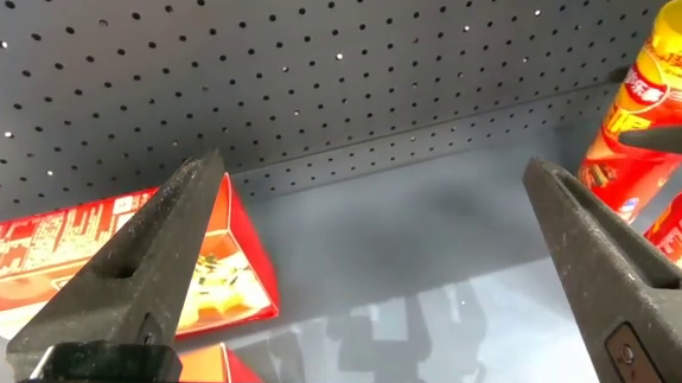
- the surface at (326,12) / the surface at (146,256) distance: 30 cm
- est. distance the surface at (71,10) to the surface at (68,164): 15 cm
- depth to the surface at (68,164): 37 cm
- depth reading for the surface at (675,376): 7 cm
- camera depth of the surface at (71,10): 29 cm
